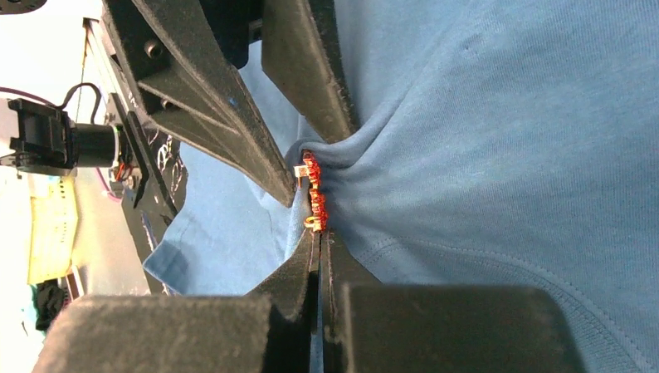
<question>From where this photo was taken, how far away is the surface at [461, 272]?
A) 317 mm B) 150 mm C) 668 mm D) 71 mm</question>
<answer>B</answer>
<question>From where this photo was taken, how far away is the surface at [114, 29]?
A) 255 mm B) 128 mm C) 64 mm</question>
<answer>B</answer>
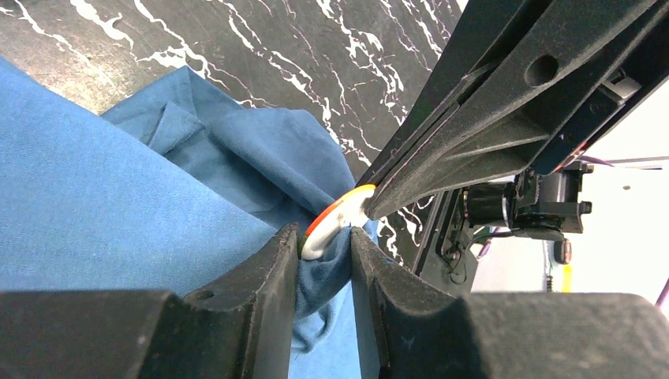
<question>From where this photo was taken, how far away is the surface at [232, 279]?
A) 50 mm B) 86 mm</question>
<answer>B</answer>
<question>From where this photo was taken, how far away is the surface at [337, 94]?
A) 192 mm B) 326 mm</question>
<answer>B</answer>
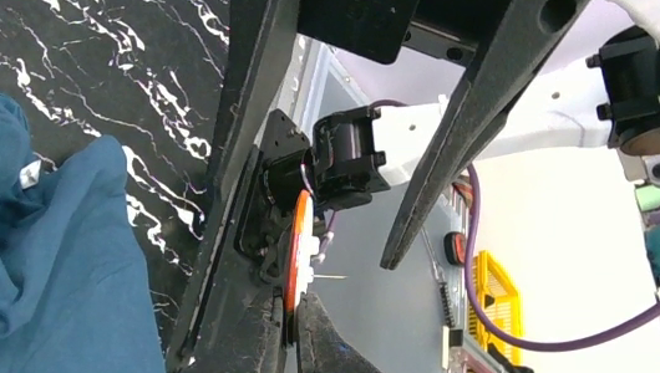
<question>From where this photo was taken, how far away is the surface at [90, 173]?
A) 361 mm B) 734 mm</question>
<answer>A</answer>
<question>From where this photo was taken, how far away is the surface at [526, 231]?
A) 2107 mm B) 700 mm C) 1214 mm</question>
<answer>A</answer>
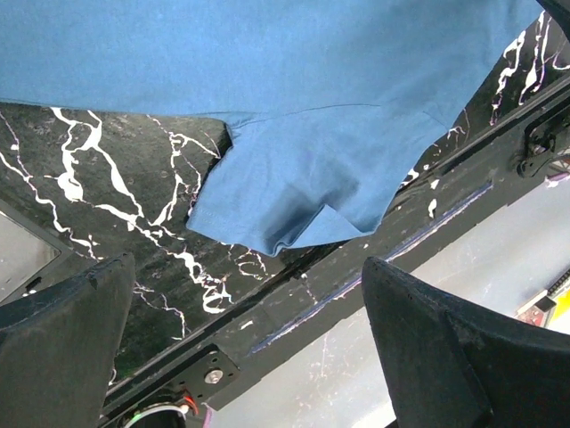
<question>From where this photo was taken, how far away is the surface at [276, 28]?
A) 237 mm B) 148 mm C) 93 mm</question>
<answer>A</answer>
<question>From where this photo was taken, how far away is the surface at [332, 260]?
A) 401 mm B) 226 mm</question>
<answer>A</answer>
